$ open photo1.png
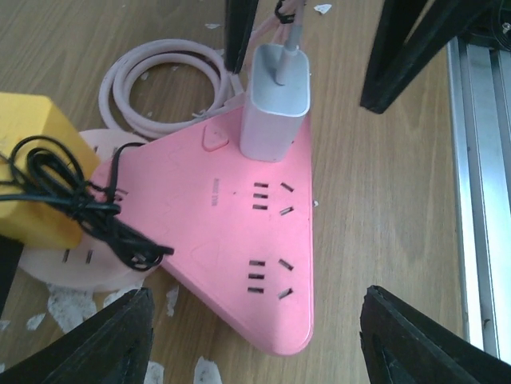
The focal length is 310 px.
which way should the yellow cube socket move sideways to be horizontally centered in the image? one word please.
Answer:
right
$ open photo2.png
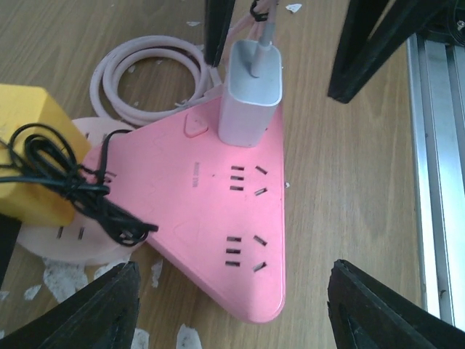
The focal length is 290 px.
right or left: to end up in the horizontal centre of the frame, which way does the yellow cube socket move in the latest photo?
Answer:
right
